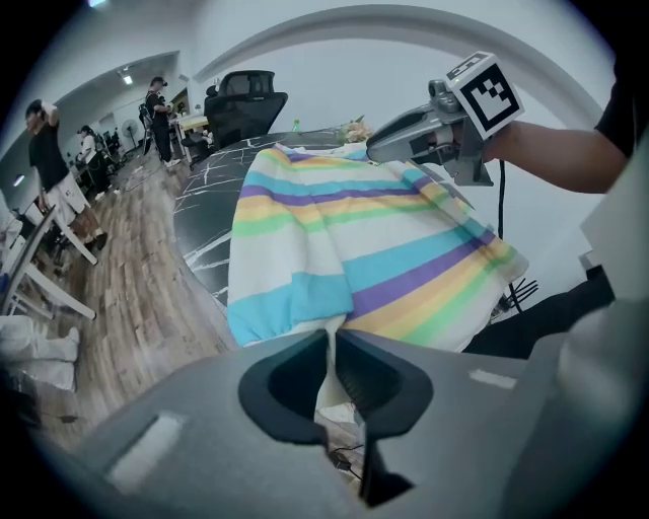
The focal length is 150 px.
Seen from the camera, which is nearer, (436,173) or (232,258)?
(232,258)

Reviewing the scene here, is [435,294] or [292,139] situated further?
[292,139]

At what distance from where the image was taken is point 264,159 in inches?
8.50

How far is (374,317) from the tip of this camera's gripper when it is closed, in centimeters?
4.2

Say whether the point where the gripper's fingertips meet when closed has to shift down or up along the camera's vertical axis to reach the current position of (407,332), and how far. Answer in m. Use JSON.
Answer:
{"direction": "down", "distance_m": 0.021}

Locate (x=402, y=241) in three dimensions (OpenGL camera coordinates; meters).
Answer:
(0.103, 0.018, -0.199)

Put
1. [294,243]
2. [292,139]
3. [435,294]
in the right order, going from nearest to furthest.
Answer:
[294,243]
[435,294]
[292,139]

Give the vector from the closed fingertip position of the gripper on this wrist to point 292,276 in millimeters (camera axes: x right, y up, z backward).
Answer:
(-34, 37, -3)

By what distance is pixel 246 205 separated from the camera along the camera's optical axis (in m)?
0.147

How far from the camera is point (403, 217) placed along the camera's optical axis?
236 millimetres

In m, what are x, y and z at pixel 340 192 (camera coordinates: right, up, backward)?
(0.022, 0.107, -0.250)

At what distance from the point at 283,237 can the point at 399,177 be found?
1.070 feet

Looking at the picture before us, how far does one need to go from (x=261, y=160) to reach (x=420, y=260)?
0.278 meters

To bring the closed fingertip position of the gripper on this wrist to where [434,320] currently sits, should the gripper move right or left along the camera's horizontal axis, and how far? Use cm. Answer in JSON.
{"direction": "right", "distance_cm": 10.5}

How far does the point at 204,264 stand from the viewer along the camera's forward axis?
0.140 meters

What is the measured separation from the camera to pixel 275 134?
48.2 centimetres

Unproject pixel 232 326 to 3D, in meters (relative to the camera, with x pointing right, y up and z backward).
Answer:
(-0.076, -0.058, -0.104)

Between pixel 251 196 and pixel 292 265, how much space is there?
0.100m

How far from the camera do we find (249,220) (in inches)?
5.47

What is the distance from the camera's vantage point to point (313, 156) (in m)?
0.329

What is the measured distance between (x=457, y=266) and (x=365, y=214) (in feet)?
0.532

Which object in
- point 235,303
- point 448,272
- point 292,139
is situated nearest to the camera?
point 235,303

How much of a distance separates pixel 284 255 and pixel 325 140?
551 millimetres

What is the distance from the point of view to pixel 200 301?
117mm

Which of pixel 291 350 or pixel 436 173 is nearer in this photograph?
pixel 291 350

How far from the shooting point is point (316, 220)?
0.570 ft

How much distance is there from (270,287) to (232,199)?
0.182 meters
